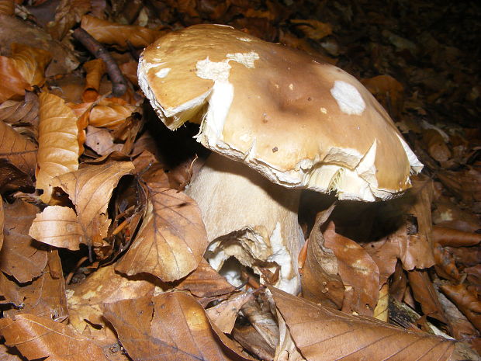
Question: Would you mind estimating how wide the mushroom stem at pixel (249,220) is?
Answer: Looks like 5.5 centimetres.

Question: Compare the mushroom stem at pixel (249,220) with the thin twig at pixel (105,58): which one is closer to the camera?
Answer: The mushroom stem is closer to the camera.

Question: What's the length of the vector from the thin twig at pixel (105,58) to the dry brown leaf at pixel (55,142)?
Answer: Best guess: 11.0 centimetres.

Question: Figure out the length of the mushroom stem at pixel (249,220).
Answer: Estimated 8.0 centimetres.

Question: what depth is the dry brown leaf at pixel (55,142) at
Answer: It's about 24.1 centimetres away.

